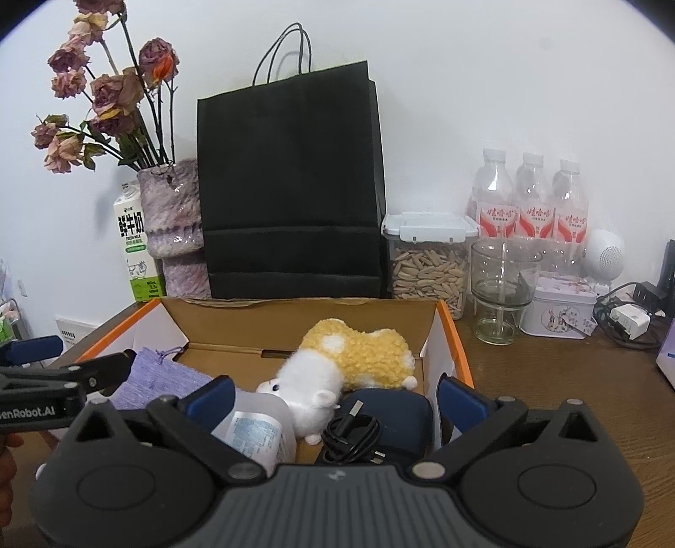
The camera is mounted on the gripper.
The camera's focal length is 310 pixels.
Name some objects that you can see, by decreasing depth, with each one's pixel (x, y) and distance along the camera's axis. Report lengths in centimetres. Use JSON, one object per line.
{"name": "white plastic bottle", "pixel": [496, 214], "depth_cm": 36.5}
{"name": "clear plastic food container", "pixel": [429, 253], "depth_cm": 36.3}
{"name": "white plastic bottle", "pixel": [533, 197], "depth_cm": 36.1}
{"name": "black paper bag", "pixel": [291, 170], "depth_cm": 36.0}
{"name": "cardboard box", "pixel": [248, 342], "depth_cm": 35.3}
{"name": "clear plastic water bottle", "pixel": [571, 202], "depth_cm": 34.2}
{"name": "clear glass cup", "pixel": [505, 274], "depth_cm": 33.4}
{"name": "white tin box", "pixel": [556, 297], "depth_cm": 31.8}
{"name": "yellow white plush toy", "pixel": [381, 358], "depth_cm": 25.7}
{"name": "purple cloth pouch", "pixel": [153, 375], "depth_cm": 25.1}
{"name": "white plastic bottle", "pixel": [259, 426], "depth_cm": 16.7}

